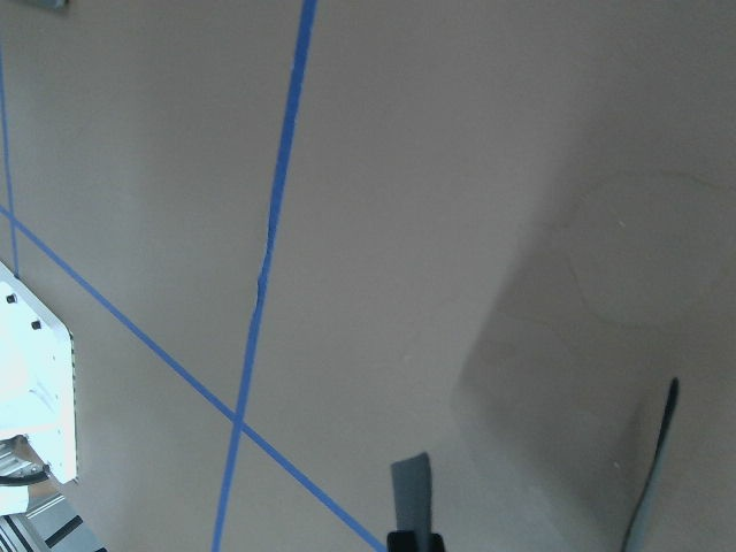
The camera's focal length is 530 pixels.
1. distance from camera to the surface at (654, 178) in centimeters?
Approximately 21.8 cm.
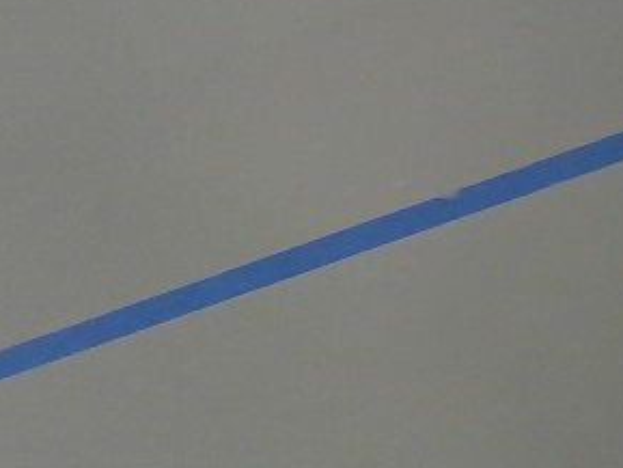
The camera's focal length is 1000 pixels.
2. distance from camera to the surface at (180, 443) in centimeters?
Approximately 37.9 cm.
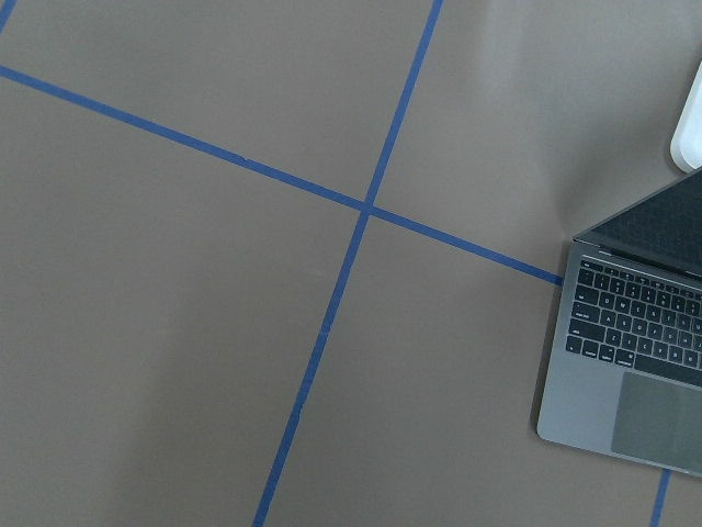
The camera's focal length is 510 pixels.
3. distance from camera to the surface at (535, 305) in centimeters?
Approximately 54.5 cm.
